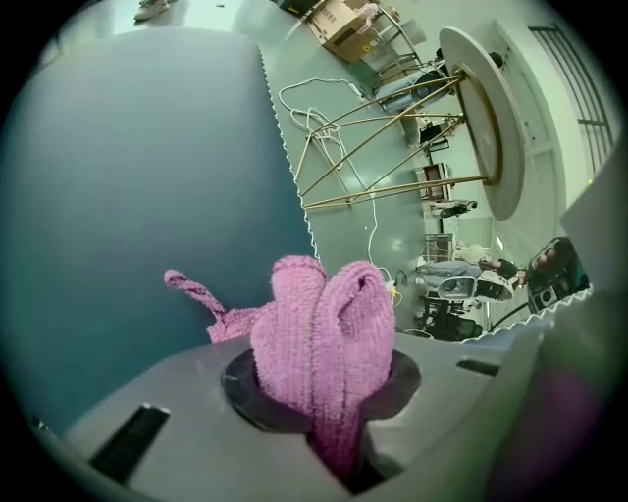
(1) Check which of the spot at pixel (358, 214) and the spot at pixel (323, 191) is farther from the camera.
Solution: The spot at pixel (358, 214)
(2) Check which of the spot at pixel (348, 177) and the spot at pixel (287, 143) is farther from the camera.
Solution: The spot at pixel (348, 177)
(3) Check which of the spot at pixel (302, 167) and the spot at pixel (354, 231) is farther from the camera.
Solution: The spot at pixel (354, 231)
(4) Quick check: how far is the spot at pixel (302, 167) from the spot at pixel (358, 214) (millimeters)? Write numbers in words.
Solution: Four hundred sixty-five millimetres
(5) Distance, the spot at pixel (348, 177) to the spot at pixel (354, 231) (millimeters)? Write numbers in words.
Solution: Three hundred thirty-nine millimetres
